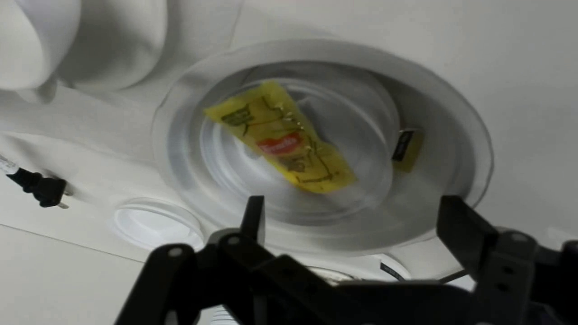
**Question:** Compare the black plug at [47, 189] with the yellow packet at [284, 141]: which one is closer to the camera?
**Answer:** The yellow packet sits closer.

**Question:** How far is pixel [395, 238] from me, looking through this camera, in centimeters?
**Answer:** Somewhere near 18.7cm.

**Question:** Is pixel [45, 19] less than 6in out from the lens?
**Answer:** yes

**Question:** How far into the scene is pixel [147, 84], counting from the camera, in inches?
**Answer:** I'd say 7.5in.

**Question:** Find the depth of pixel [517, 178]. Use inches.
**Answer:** 8.2in, roughly.

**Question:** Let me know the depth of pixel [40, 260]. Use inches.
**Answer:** Around 17.7in.

